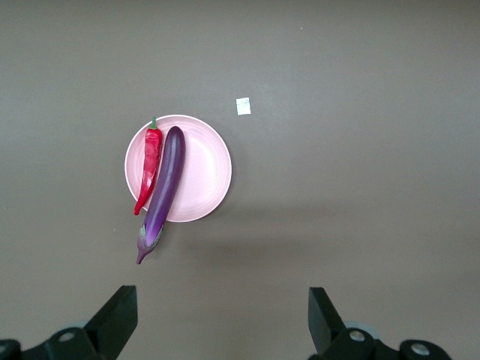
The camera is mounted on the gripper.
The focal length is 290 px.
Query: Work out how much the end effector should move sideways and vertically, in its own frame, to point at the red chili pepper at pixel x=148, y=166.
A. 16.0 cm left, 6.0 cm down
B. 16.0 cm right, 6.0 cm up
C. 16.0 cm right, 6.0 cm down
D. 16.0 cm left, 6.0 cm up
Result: D
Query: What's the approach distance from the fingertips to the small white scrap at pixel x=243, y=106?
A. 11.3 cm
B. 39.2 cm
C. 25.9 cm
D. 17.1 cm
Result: B
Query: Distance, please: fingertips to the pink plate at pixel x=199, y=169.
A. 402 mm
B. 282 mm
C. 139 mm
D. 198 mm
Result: A
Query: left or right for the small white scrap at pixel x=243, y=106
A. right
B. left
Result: A
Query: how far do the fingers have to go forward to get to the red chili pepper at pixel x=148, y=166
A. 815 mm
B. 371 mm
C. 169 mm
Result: B
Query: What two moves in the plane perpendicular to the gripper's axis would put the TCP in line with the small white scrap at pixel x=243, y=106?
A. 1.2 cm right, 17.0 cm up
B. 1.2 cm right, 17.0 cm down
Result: A
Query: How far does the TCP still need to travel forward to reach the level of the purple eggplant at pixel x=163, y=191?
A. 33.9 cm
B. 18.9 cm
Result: A
